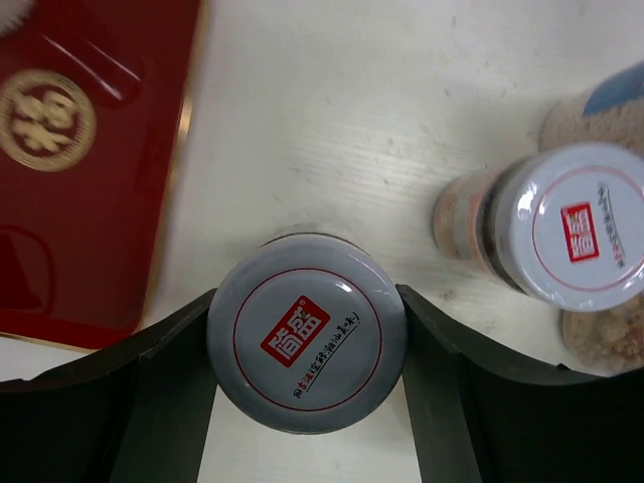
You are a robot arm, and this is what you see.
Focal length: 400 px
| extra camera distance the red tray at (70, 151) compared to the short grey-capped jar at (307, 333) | 11.4 centimeters |
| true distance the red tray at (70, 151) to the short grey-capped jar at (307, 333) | 19.9 centimeters |
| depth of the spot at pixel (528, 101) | 23.5 centimeters |
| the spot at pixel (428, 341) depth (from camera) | 9.8 centimeters |
